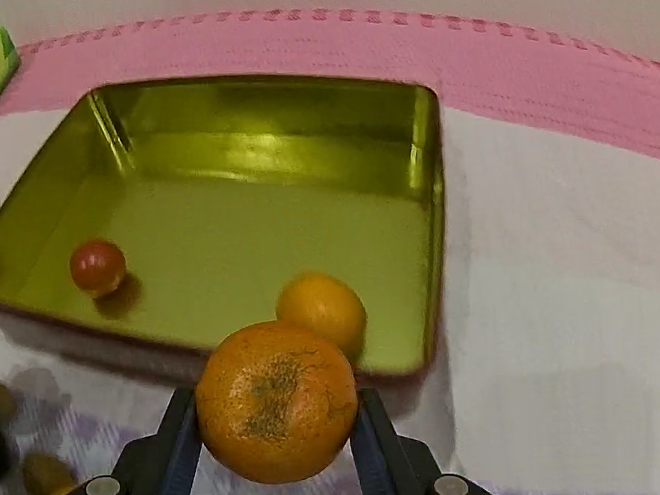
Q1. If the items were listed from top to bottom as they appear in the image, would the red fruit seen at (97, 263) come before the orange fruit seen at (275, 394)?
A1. yes

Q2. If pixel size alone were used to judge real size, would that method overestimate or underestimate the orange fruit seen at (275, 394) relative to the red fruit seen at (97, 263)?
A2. overestimate

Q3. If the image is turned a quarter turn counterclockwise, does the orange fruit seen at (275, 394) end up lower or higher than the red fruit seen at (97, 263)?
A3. higher

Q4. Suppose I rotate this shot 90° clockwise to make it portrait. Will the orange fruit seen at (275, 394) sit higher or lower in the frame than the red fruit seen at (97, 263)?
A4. lower

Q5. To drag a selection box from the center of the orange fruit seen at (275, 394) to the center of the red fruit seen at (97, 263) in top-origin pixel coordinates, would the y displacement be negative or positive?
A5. negative

